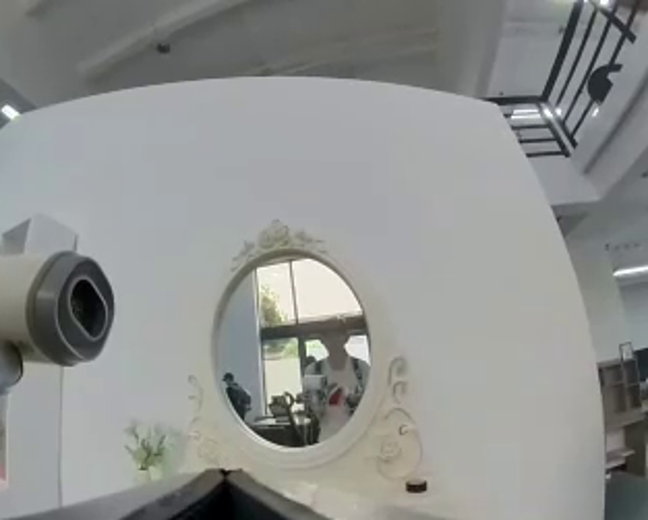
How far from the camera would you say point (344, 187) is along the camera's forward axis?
1.065 meters

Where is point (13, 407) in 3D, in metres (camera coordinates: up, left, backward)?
(-0.491, 1.068, -0.654)

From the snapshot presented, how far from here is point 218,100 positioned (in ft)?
4.525

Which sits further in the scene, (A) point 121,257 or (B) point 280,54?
(B) point 280,54

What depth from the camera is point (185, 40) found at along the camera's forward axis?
3.948m

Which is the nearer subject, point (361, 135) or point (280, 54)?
point (361, 135)

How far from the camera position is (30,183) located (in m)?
1.476

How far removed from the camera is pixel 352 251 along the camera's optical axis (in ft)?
3.140

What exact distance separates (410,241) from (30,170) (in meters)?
2.352

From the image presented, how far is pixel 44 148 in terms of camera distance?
5.262ft

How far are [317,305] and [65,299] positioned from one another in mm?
808

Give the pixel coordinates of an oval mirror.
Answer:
(305, 347)

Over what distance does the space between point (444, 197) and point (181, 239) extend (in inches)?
35.19

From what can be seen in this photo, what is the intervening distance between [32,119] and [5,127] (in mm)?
680

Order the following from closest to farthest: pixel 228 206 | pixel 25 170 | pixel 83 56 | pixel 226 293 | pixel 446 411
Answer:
pixel 446 411, pixel 226 293, pixel 228 206, pixel 25 170, pixel 83 56

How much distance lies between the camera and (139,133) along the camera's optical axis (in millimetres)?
1389

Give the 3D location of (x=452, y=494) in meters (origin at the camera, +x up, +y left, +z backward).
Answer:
(-0.545, -0.355, -0.654)

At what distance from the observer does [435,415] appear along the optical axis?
0.742 meters
